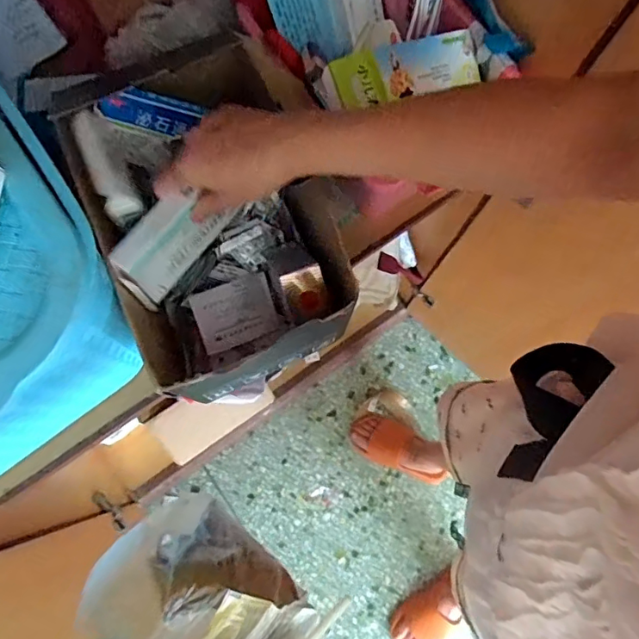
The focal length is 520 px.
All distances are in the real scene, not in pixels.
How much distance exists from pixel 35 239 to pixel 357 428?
3.176 ft

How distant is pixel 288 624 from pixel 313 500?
3.016ft

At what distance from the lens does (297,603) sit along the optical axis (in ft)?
1.108

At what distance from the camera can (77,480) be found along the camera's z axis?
1069mm

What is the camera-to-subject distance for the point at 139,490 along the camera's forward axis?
3.721 feet

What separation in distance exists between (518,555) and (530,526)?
0.020 metres

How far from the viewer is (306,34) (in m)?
0.491

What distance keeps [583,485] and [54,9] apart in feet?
2.198

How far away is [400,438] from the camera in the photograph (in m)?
1.234

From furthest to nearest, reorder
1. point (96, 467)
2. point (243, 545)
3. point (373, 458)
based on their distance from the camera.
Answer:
point (373, 458) > point (96, 467) > point (243, 545)

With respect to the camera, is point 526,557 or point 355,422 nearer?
point 526,557

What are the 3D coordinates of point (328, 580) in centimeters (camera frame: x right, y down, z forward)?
(2.1, 59.5, 117.5)

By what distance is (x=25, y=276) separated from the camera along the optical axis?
1.162 feet

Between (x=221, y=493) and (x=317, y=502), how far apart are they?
227mm

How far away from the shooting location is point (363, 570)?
1190 mm

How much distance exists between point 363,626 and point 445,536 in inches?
10.64

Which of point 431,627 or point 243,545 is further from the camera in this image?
point 431,627

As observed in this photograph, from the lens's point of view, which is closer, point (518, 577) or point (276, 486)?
point (518, 577)

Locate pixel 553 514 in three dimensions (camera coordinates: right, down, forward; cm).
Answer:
(12.5, 10.5, 27.7)

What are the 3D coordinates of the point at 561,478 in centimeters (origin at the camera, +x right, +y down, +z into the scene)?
(13.1, 8.6, 27.9)

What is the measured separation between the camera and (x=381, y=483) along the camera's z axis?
1234 millimetres

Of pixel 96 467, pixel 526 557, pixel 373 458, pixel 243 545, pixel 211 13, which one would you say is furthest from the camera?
pixel 373 458

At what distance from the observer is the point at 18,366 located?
1.104ft
